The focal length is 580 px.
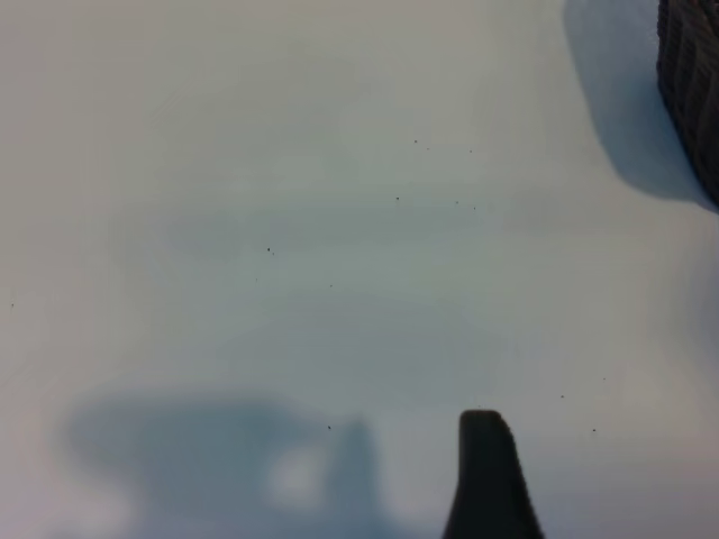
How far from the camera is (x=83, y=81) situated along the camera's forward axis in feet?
1.412

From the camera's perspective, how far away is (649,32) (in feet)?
1.508

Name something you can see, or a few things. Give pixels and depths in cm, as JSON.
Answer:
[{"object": "basket", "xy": [692, 90], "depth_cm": 35.5}]

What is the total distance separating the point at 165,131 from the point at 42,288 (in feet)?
0.438

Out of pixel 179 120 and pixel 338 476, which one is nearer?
pixel 338 476

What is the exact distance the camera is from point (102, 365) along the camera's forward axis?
0.309m

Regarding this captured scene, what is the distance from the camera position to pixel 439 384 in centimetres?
30.4

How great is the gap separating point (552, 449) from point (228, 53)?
1.177 feet

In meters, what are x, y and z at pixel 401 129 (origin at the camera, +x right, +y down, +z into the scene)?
(0.024, -0.087, 0.405)

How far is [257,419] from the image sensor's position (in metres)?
0.294

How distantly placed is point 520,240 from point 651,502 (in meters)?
0.154

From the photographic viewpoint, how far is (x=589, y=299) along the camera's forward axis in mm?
335

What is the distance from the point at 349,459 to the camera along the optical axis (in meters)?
0.283

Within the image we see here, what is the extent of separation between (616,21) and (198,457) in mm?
440

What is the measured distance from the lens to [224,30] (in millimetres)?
465

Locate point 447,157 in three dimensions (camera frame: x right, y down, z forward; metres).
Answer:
(0.055, -0.065, 0.392)

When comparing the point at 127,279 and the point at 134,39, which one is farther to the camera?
the point at 134,39
